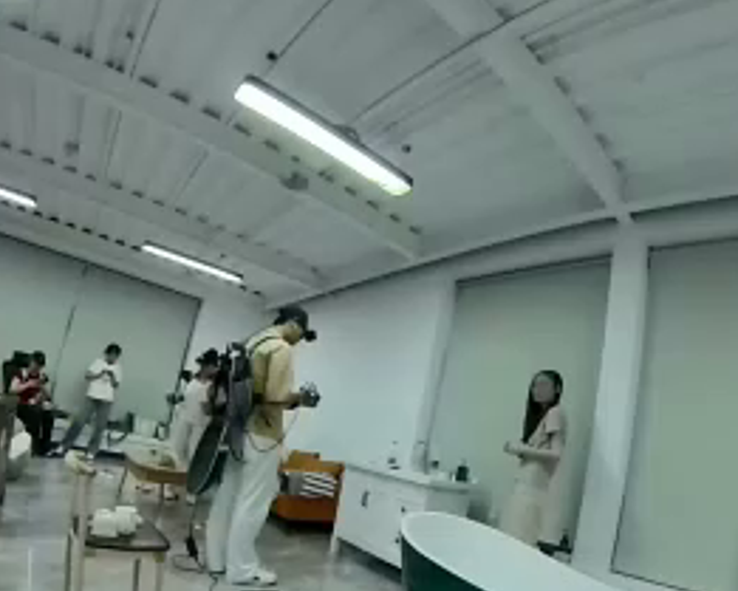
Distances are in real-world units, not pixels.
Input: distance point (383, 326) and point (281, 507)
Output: 2055 millimeters
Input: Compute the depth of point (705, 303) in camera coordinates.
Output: 2152 millimeters
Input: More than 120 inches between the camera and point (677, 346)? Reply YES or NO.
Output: NO
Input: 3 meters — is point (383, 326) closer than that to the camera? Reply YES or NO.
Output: NO
